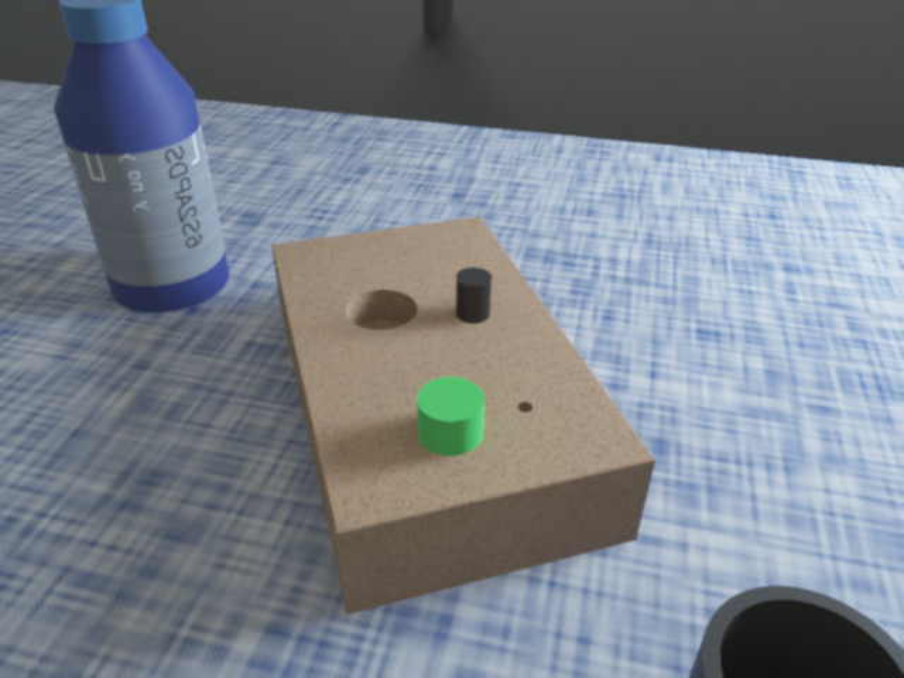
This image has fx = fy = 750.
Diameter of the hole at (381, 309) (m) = 0.03
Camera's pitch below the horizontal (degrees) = 37
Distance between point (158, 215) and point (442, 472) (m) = 0.19
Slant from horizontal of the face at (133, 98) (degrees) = 60
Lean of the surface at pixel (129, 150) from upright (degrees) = 1
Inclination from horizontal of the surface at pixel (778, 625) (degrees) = 90
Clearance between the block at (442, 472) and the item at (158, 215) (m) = 0.04
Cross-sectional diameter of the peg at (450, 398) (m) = 0.02
